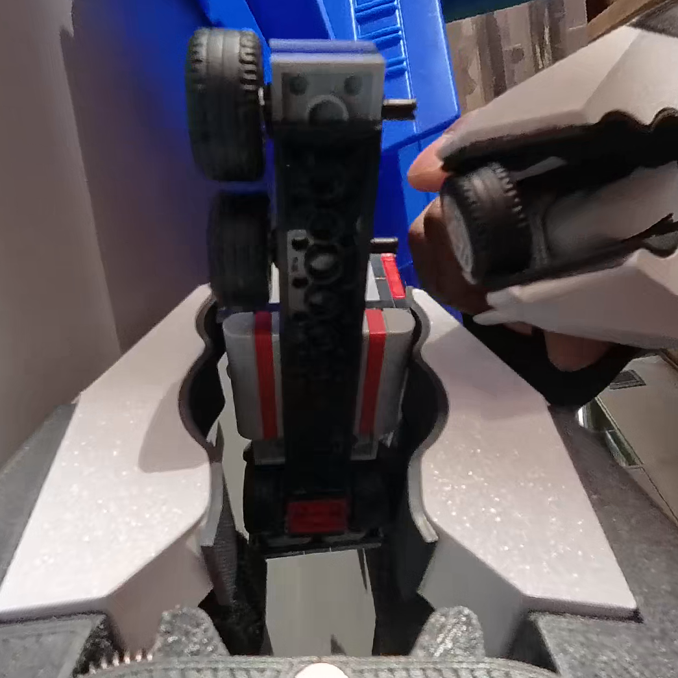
what is distance of pixel column 508, row 577 to the camera
[A] 1.6 inches
[B] 1.0 inches
[C] 0.7 inches
[D] 2.6 inches
[D] 2.6 inches
Compute the norm of the vector from the grey Lego vehicle @ column 319, row 235 to the black wheel @ column 484, row 222.
[A] 0.5 inches
[B] 1.1 inches
[B] 1.1 inches
Could you estimate how far the grey Lego vehicle @ column 319, row 235 is from the camera?
[A] 5.2 inches
[B] 3.4 inches
[B] 3.4 inches
From this vantage point, how far off is the black wheel @ column 484, row 222?
[A] 1.7 inches
[B] 3.4 inches
[C] 13.7 inches
[D] 6.9 inches
[B] 3.4 inches
I'm trying to figure out how much farther back pixel column 527, row 8 is than pixel column 251, row 231. Any idea?
[A] 81.9 inches
[B] 27.5 inches
[C] 56.9 inches
[D] 39.6 inches
[C] 56.9 inches
I'd like the distance from the camera to pixel column 105, row 638.
[A] 4.2 inches
[B] 2.4 inches
[B] 2.4 inches
How far into the scene is pixel column 449, row 580, counting from the camera?
[A] 1.6 inches
[B] 2.7 inches
[B] 2.7 inches
